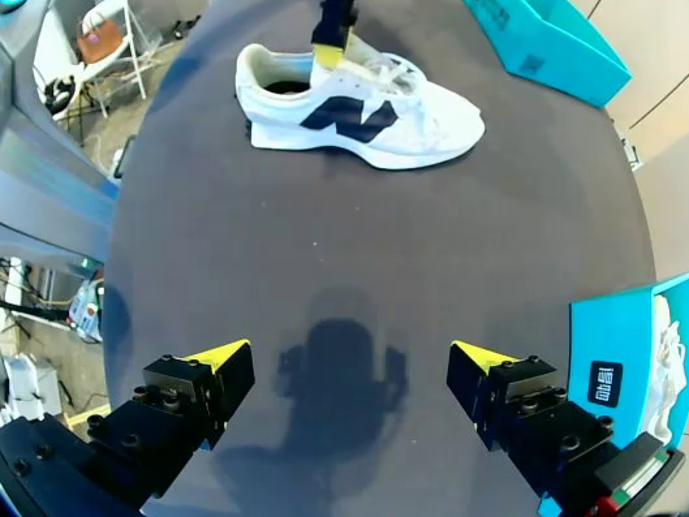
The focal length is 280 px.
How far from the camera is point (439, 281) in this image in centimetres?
28.1

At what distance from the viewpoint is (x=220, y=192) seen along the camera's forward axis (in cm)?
30.0

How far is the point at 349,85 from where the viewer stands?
0.729 feet

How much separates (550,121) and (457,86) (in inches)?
7.22

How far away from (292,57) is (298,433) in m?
0.408

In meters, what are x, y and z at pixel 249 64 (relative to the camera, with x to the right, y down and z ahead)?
(-0.098, -0.194, 0.213)

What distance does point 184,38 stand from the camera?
1.416 m

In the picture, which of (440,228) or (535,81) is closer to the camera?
(440,228)

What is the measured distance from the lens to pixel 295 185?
0.988ft

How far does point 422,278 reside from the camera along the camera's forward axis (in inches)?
11.10

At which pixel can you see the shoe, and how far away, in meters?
(366, 126), 0.259 meters

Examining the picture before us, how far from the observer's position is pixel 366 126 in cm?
25.9

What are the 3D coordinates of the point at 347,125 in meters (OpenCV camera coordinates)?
(0.002, -0.137, 0.259)

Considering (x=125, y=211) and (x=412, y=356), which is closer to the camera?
(x=412, y=356)

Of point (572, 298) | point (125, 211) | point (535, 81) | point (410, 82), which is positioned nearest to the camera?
point (410, 82)

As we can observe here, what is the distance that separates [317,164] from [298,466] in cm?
35.3

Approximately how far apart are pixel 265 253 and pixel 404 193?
0.169m

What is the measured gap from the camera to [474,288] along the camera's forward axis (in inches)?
10.99
